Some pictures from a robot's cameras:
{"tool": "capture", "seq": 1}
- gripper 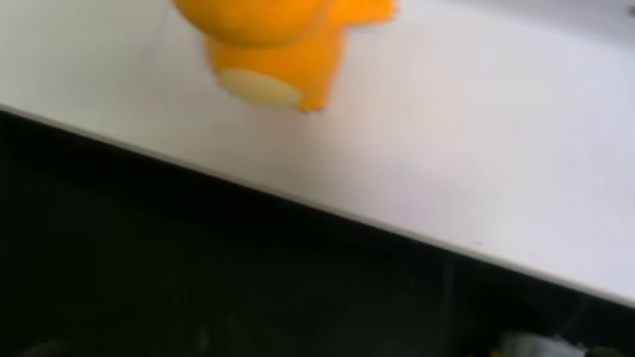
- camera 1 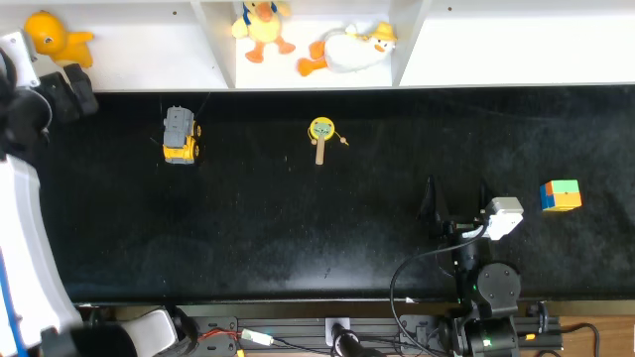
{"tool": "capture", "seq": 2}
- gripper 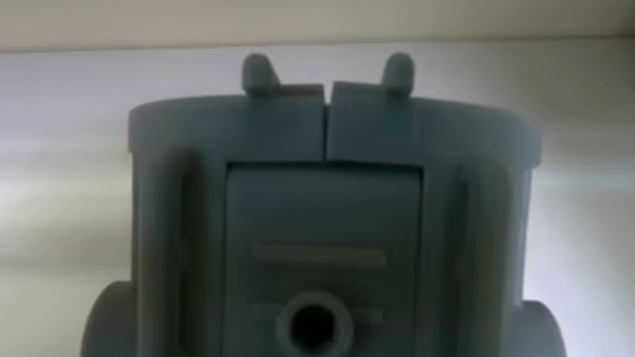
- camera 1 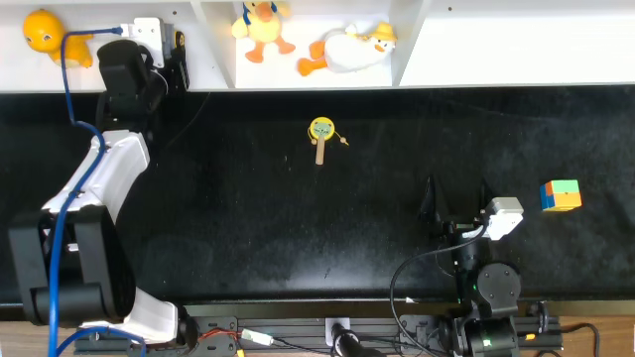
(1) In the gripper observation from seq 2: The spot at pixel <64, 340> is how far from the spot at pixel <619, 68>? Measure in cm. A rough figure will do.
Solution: roughly 19 cm
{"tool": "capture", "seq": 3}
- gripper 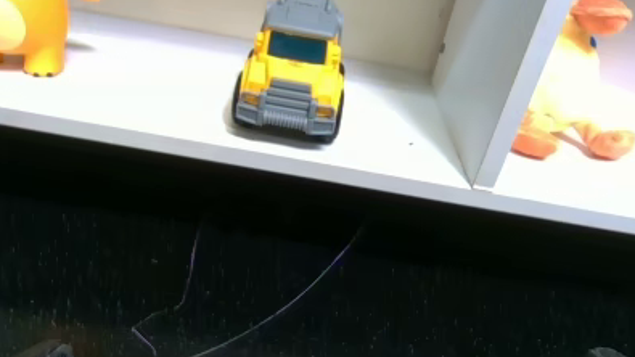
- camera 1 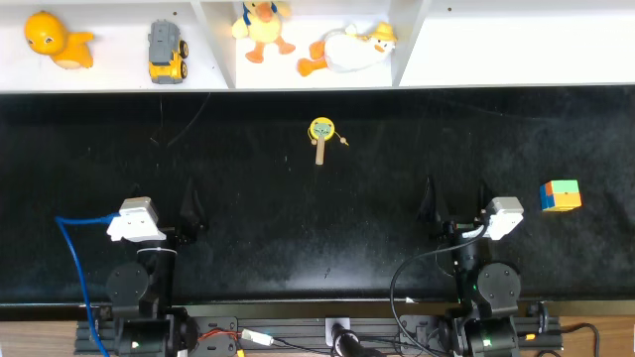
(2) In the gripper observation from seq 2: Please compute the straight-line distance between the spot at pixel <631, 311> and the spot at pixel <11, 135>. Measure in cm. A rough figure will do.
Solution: roughly 19 cm
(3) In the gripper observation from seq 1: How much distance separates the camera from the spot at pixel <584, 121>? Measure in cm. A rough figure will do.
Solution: roughly 28 cm
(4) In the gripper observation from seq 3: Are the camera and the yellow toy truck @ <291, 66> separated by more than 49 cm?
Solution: no
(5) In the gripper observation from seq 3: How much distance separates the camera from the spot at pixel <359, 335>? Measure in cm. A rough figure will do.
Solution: roughly 31 cm
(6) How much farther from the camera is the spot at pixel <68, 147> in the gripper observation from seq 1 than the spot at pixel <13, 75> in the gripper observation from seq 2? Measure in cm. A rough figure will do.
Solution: 18 cm
